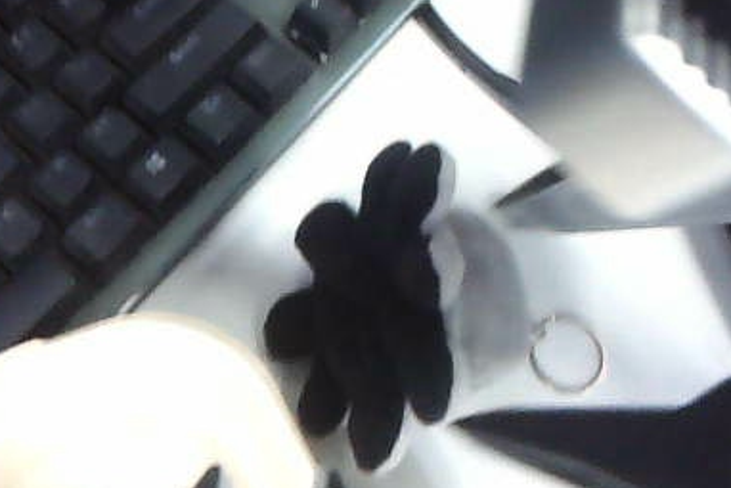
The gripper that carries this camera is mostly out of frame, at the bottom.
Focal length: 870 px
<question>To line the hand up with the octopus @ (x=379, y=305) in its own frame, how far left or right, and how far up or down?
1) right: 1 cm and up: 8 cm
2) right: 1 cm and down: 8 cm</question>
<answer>2</answer>
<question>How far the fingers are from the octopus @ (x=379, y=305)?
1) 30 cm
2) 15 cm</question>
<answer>2</answer>
